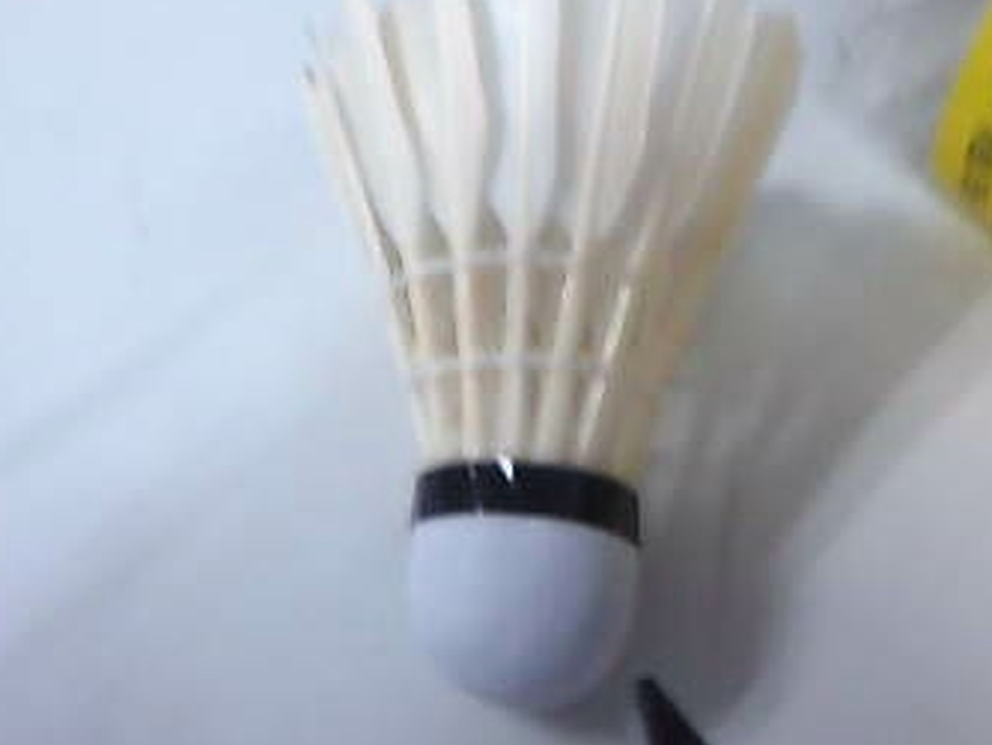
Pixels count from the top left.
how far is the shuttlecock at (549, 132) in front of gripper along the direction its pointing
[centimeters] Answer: 7.7 centimeters
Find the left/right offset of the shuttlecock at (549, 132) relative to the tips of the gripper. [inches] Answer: 1.0 inches right
